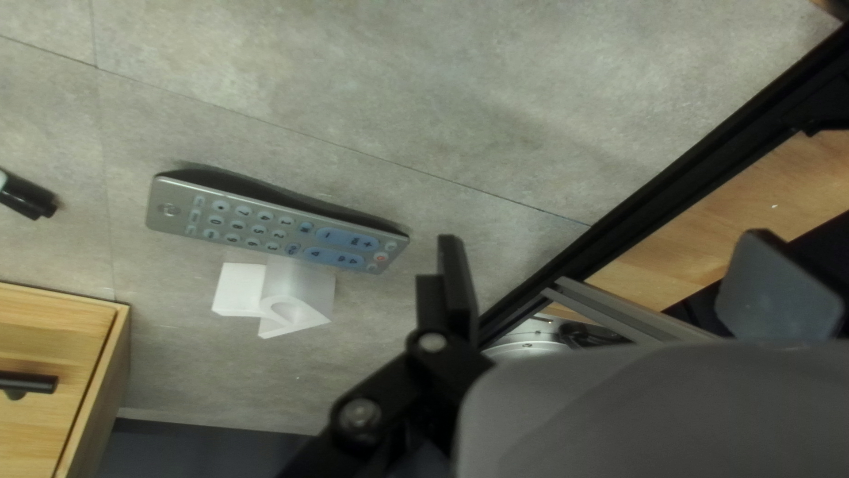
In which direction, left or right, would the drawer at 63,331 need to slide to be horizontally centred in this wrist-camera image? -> right
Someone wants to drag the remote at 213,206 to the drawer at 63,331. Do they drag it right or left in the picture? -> left
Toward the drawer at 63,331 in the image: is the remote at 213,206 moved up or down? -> down
